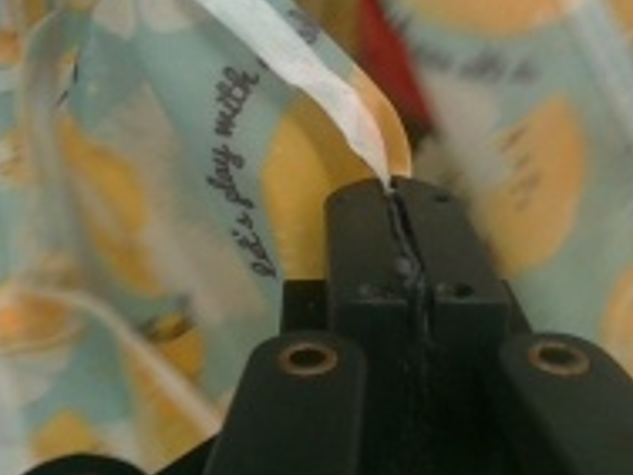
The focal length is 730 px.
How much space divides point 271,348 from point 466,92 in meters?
0.091

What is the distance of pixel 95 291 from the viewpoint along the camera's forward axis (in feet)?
0.602

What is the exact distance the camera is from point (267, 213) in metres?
0.122

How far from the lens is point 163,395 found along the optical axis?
6.80 inches

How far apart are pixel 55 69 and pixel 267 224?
0.107 meters

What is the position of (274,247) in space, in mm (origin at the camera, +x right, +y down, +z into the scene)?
(-7, 2, 125)

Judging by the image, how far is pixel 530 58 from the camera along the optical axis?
0.485 ft

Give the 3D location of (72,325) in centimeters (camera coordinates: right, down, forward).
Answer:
(-6.1, 2.2, 18.4)

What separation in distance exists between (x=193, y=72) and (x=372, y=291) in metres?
0.061

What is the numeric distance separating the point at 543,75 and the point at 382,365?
0.091 metres

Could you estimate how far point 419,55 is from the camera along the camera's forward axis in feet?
0.498

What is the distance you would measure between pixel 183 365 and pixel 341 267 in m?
0.096

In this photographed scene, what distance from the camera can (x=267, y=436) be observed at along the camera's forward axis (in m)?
0.063

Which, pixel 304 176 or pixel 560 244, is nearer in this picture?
pixel 304 176

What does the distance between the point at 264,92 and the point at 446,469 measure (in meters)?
0.065

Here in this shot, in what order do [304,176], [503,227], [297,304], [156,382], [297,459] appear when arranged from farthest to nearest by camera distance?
[156,382]
[503,227]
[304,176]
[297,304]
[297,459]

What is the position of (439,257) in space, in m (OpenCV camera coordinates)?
(0.015, 0.002, 0.089)

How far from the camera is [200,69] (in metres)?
0.123

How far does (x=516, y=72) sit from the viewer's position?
14.8 cm

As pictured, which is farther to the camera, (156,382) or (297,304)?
(156,382)

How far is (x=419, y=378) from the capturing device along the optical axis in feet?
0.263

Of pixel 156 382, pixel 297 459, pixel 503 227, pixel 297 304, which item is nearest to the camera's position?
pixel 297 459

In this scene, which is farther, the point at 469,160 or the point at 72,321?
the point at 72,321
